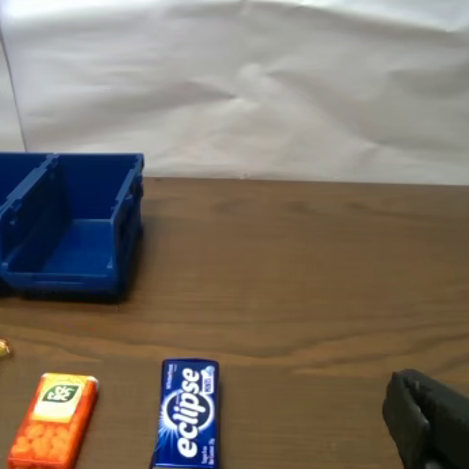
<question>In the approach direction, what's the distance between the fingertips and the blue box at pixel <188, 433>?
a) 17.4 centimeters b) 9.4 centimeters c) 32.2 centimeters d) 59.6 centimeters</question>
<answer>b</answer>
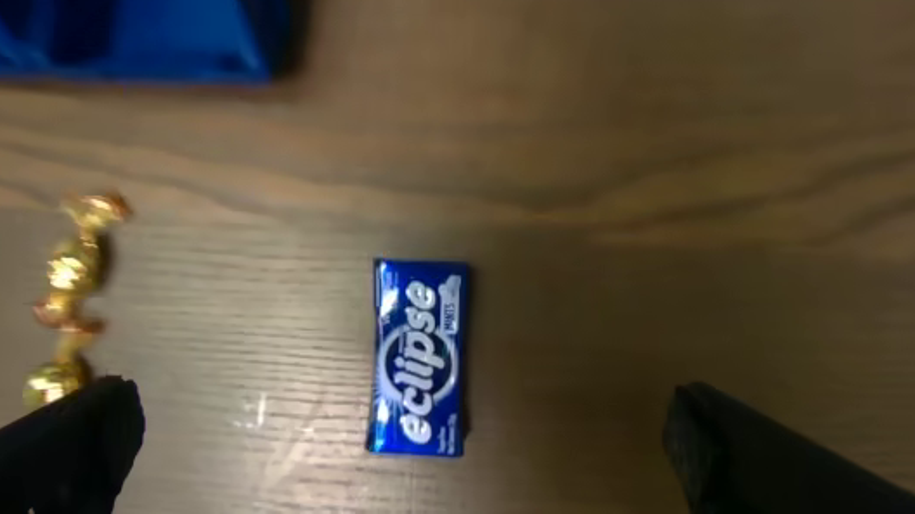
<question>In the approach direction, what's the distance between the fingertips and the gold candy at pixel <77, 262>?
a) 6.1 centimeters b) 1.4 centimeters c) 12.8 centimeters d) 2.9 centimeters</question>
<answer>c</answer>
